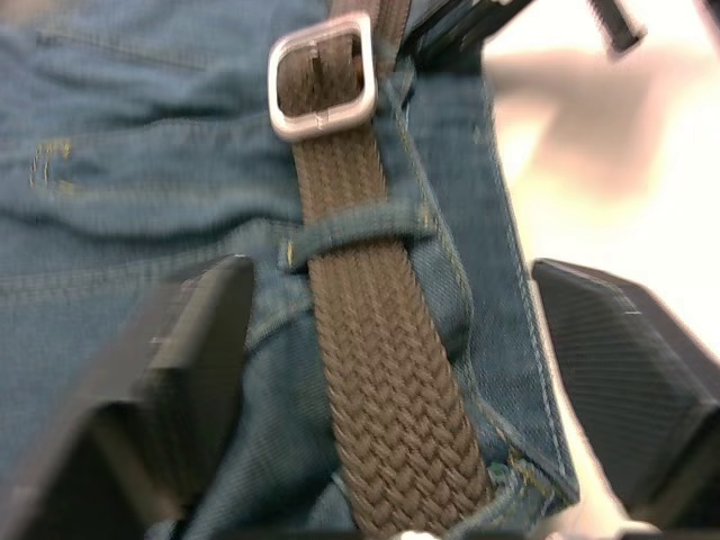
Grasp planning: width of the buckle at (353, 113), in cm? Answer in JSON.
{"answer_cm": 4.5}
